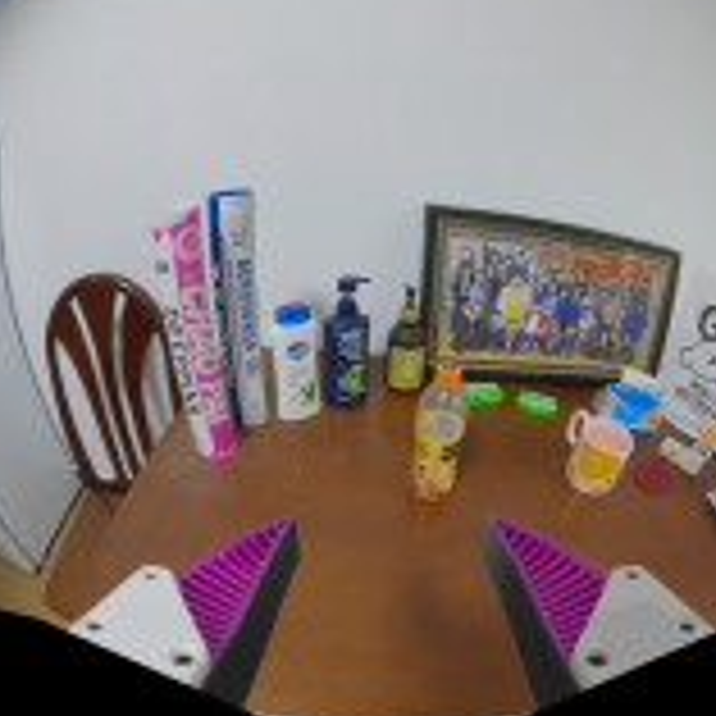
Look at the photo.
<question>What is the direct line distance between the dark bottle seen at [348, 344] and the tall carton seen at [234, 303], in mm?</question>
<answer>Close to 204 mm.</answer>
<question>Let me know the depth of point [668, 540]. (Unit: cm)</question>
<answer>Roughly 42.8 cm.</answer>
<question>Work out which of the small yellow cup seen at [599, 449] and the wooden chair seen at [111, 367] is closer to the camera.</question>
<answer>The small yellow cup is nearer.</answer>
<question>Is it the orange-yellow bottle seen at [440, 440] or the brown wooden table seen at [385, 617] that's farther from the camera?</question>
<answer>The orange-yellow bottle is deeper.</answer>
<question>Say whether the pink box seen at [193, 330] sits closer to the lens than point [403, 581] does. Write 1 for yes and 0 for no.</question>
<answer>0</answer>
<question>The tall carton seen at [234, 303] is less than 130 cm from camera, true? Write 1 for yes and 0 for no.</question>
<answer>1</answer>
